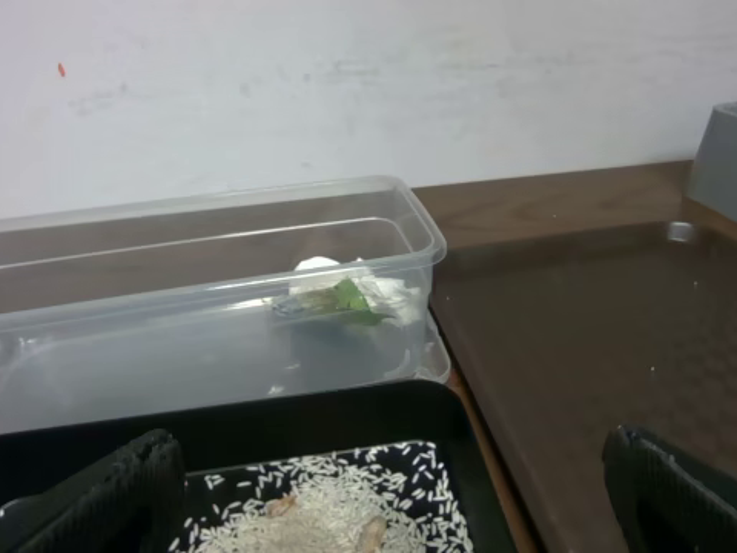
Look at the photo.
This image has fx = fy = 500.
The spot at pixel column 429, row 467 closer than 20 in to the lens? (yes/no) yes
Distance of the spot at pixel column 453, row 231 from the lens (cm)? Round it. about 51 cm
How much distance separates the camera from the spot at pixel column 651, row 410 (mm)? about 296 mm
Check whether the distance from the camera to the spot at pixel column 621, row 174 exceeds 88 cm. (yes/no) no
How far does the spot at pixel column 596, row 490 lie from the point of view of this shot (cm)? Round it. about 25 cm
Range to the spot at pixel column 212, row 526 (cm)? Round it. about 25 cm
